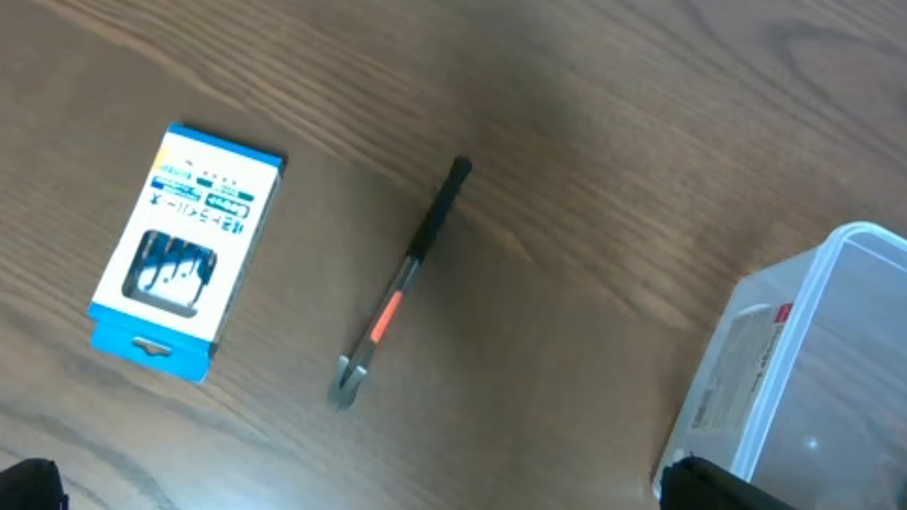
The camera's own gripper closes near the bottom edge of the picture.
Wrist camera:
Between the blue-and-white box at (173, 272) and the container at (832, 364), the end effector is closest to the blue-and-white box.
